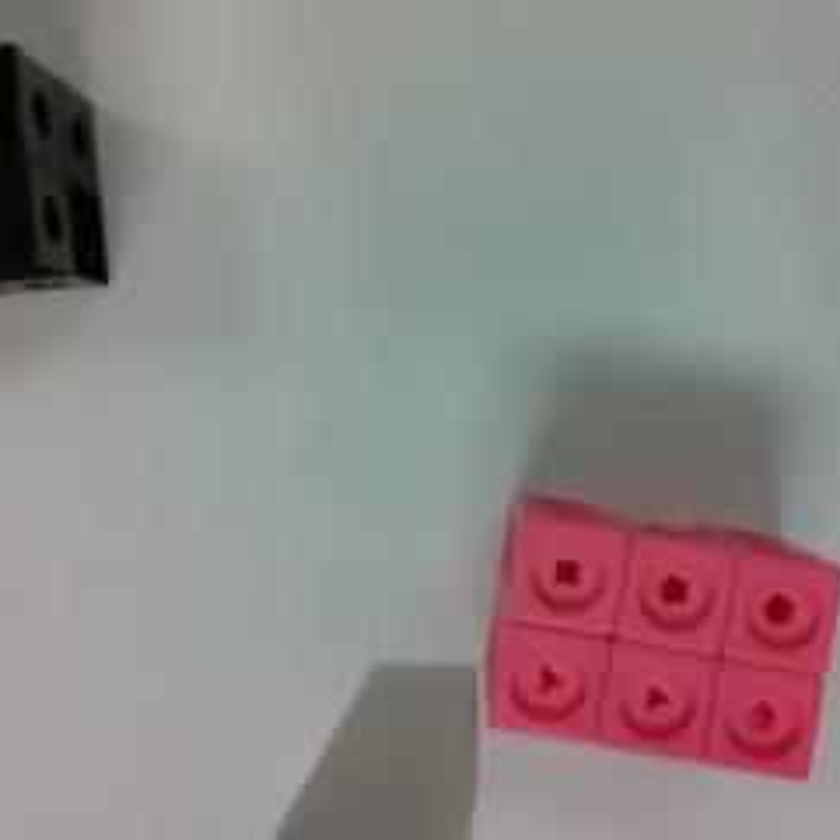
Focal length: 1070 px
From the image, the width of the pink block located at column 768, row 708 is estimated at 1.8 cm.
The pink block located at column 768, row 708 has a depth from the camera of 19.7 cm.
